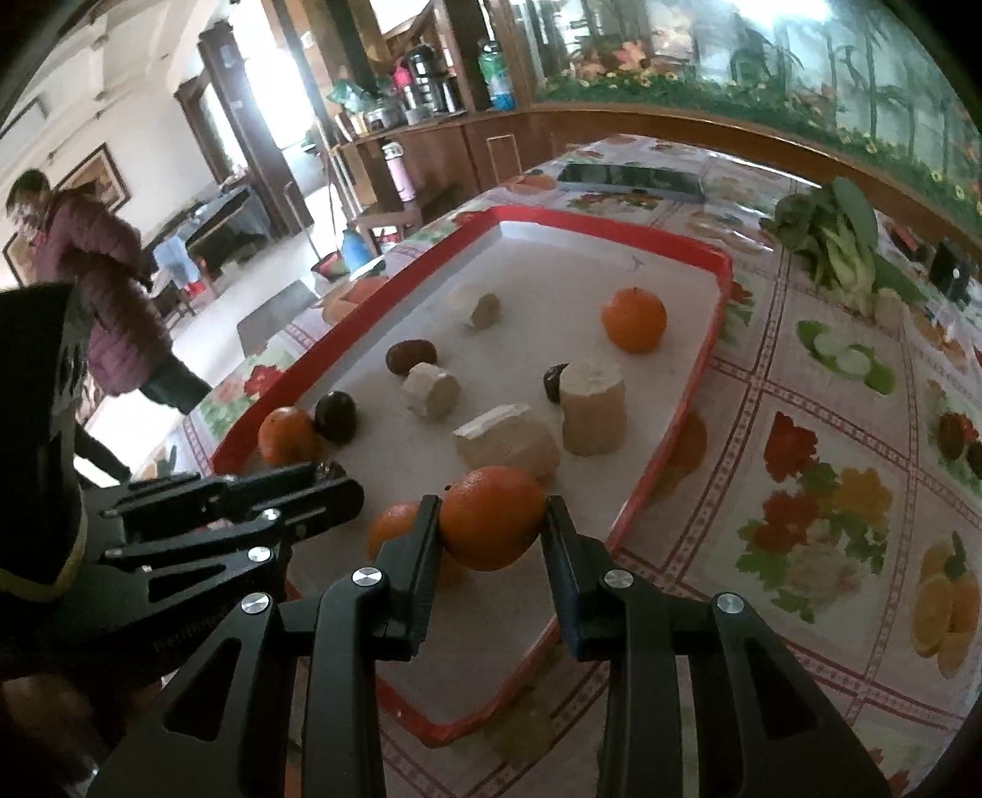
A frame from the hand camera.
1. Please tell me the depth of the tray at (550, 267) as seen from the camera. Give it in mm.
260 millimeters
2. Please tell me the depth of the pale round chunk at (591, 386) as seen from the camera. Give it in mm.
145 millimeters
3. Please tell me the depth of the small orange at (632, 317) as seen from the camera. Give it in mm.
178 millimeters
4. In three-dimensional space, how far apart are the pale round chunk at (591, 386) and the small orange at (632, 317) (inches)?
2.4 inches
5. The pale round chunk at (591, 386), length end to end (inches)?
1.6 inches
